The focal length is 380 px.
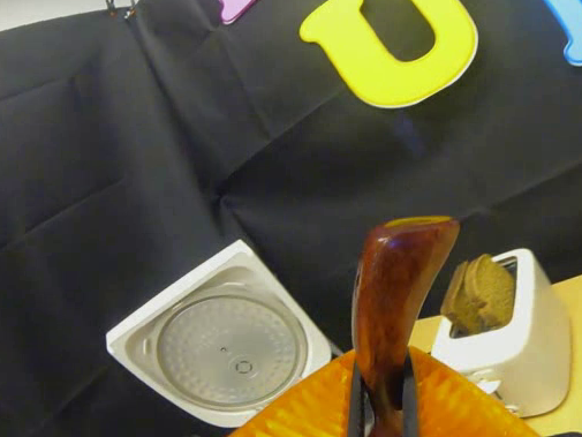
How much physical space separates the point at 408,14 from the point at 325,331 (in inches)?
40.63

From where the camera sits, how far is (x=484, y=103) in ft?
2.01

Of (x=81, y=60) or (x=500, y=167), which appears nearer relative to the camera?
(x=500, y=167)

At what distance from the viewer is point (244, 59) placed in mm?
919

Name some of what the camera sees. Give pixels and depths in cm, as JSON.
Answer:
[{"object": "wooden spoon", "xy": [392, 314], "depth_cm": 10.3}]

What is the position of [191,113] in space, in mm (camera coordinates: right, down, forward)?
(-330, -366, 1121)

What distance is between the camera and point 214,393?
1.704 ft

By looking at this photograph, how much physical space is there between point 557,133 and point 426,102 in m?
0.27

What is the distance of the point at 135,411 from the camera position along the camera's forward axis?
0.81m

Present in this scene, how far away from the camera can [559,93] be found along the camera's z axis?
51.4 cm

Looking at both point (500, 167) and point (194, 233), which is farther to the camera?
point (194, 233)

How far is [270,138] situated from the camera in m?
0.96

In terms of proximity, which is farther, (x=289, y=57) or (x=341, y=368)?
(x=289, y=57)

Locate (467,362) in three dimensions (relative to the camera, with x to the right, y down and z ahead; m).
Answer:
(0.179, 0.182, 0.342)

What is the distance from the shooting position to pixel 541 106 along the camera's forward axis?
0.55 m

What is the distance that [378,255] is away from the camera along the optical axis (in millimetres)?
98

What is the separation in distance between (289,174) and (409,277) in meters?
0.88

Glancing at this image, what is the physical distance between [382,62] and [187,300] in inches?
24.51
